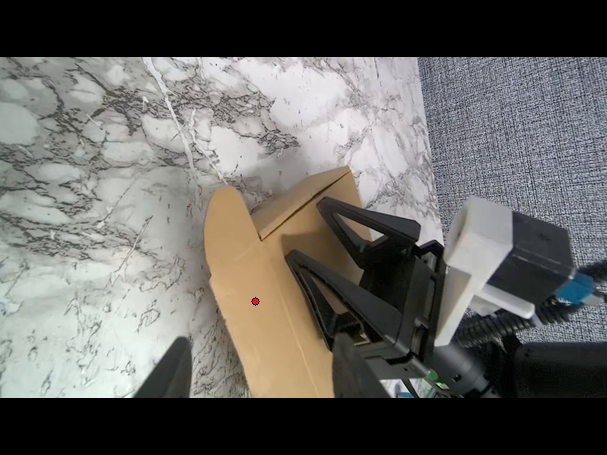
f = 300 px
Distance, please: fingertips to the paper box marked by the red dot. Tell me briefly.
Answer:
Looks like 9.9 centimetres.
